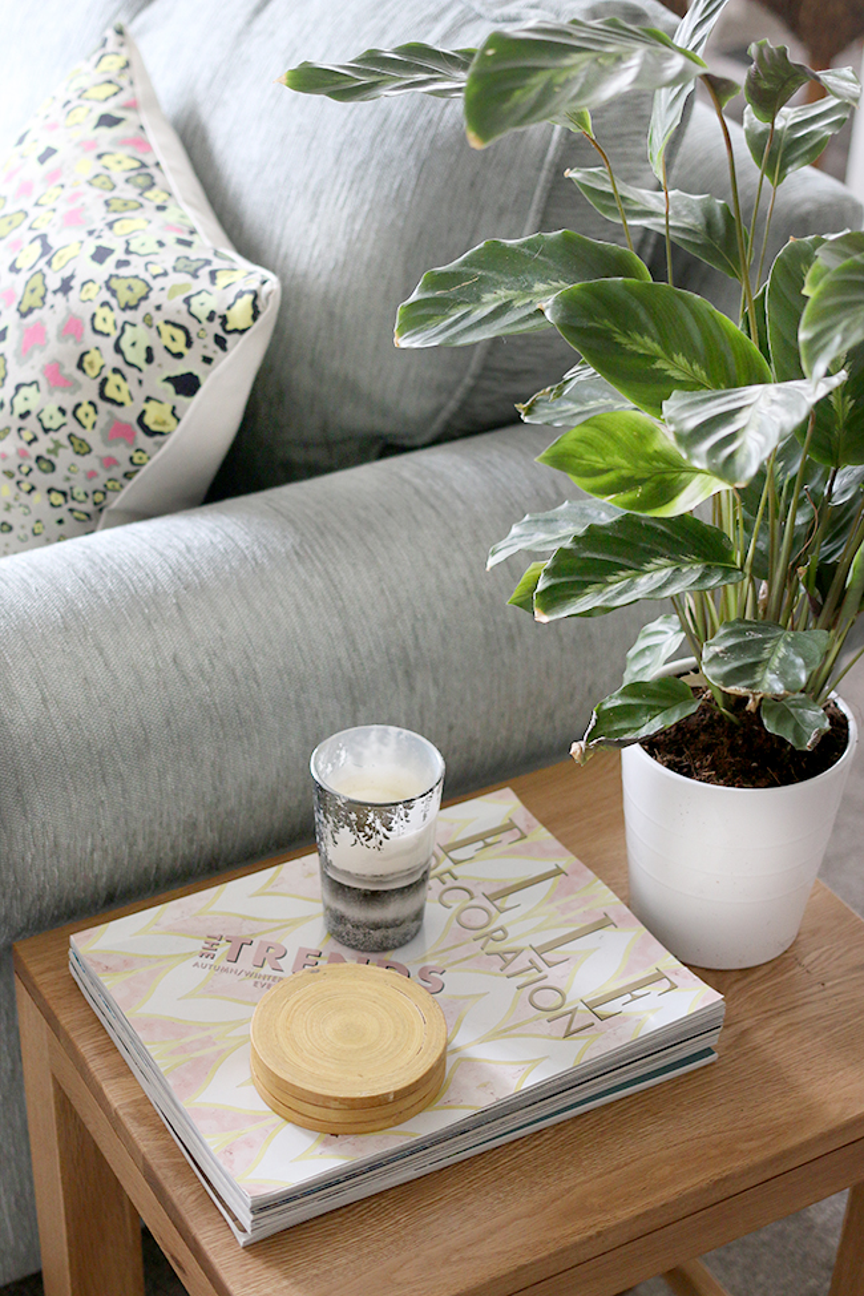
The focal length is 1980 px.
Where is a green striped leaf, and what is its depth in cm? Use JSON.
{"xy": [505, 286], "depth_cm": 97.8}
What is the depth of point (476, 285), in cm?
97.7
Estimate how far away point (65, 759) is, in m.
1.13
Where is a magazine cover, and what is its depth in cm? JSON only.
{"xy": [480, 965], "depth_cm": 106.6}
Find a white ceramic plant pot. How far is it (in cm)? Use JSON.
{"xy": [726, 858], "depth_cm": 105.3}
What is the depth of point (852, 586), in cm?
100.6
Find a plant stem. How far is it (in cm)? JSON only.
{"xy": [737, 210], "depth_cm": 97.8}
